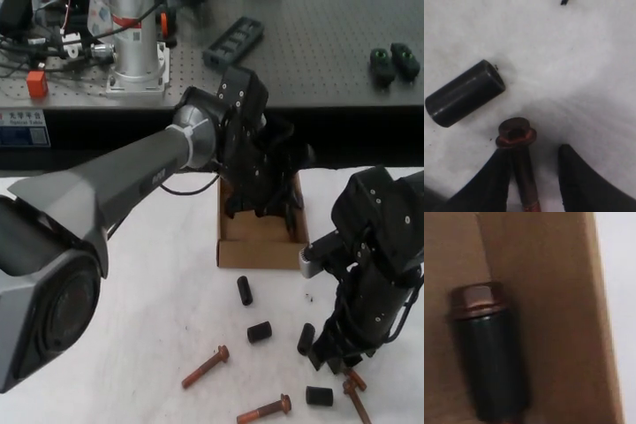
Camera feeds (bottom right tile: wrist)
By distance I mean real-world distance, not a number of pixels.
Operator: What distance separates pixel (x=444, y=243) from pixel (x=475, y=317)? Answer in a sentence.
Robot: A straight line from pixel (x=444, y=243) to pixel (x=475, y=317) would be 27 mm long.
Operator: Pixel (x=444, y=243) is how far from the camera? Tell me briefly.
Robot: From the lens, pixel (x=444, y=243) is about 164 mm away.
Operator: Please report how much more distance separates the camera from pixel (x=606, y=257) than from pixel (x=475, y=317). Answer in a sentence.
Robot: The depth of pixel (x=606, y=257) minus the depth of pixel (x=475, y=317) comes out to 48 mm.
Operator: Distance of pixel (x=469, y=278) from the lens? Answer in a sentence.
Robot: In this image, the depth of pixel (x=469, y=278) is roughly 168 mm.
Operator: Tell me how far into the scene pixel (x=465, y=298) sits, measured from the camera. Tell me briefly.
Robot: Pixel (x=465, y=298) sits 158 mm from the camera.
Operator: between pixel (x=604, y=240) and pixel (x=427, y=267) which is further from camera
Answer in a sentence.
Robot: In terms of distance to the camera, between pixel (x=604, y=240) and pixel (x=427, y=267) the larger belongs to pixel (x=604, y=240).
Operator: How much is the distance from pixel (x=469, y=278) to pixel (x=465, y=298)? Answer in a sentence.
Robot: The segment joining pixel (x=469, y=278) and pixel (x=465, y=298) has a length of 12 mm.
